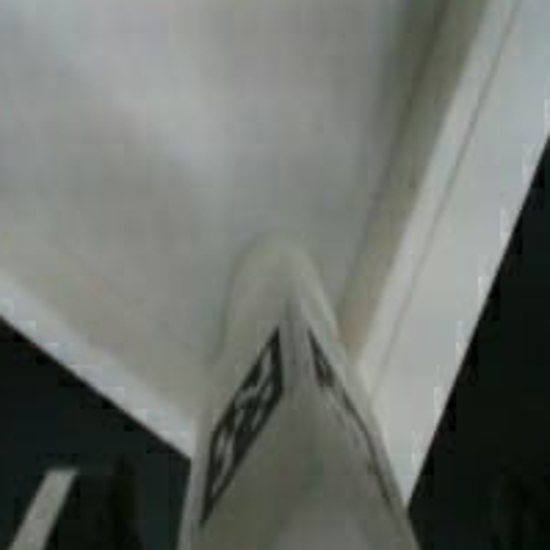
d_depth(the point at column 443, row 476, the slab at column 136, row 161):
0.030 m.
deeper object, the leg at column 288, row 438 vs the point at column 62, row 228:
The point at column 62, row 228.
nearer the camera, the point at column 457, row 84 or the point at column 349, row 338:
The point at column 457, row 84.
